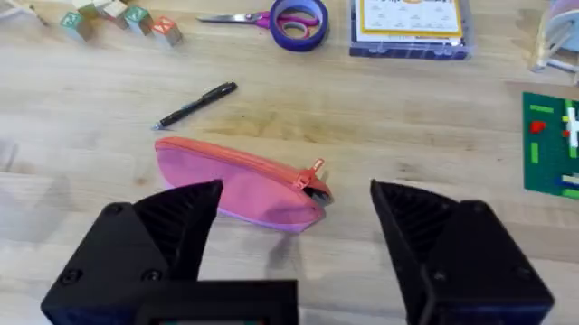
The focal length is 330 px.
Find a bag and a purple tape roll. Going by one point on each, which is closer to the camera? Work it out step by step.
Bag: at (241, 184), depth ≈ 40.1 cm
Purple tape roll: at (298, 21), depth ≈ 56.0 cm
Compare the depths: 40.1 < 56.0
Closer: bag
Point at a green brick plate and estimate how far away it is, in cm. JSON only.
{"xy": [550, 143], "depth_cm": 48.2}
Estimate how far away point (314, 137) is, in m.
0.495
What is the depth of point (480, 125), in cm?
49.9
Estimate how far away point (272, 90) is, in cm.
52.4
